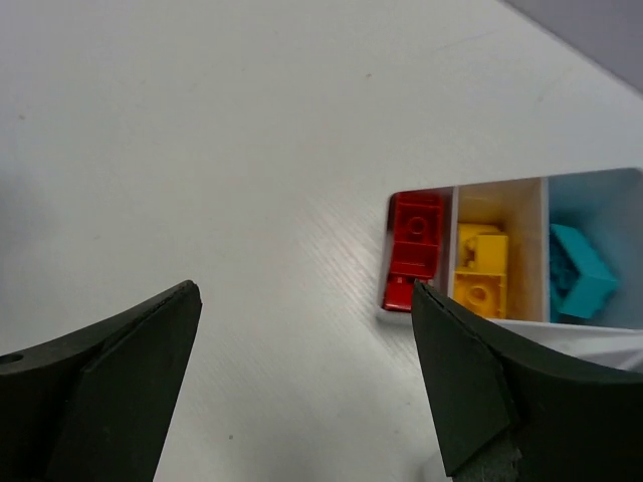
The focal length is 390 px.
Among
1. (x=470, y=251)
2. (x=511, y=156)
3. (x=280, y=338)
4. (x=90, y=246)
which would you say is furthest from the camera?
(x=90, y=246)

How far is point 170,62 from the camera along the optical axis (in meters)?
0.46

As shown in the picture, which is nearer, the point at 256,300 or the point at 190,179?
the point at 256,300

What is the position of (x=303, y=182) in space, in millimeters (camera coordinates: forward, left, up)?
(393, 18, 64)

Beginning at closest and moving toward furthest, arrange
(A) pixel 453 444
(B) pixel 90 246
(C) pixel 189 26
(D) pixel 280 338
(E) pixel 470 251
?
(A) pixel 453 444
(E) pixel 470 251
(D) pixel 280 338
(B) pixel 90 246
(C) pixel 189 26

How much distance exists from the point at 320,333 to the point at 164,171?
0.24 meters

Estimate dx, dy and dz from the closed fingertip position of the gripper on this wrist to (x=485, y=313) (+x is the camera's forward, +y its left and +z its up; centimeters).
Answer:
(10.8, -11.4, -2.7)

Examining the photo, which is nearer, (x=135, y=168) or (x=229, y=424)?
(x=229, y=424)

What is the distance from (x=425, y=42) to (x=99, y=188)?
1.264 feet

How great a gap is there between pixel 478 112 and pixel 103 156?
1.319 feet

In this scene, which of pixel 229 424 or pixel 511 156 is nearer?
pixel 229 424

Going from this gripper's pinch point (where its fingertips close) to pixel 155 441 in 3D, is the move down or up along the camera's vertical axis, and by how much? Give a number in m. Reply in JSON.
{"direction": "down", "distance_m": 0.039}

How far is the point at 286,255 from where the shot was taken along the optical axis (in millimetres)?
373

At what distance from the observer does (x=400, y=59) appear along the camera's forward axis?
420mm

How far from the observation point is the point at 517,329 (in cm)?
23.4

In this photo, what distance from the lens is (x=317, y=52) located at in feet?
1.43

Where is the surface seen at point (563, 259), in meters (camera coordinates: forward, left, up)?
(0.260, -0.161, -0.008)

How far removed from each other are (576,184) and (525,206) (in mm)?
32

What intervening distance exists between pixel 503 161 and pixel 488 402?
342 mm

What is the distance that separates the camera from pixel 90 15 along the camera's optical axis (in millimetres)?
499

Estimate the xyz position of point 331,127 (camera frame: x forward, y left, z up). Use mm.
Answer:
(407, -10, 124)

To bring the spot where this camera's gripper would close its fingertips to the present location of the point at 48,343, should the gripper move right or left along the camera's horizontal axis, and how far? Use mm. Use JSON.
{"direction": "left", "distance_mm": 52}

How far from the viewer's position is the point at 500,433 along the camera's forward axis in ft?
0.25

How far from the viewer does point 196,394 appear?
346mm

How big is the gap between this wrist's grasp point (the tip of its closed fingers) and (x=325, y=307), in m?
0.21

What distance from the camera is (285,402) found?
0.34 metres

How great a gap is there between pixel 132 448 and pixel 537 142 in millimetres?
405
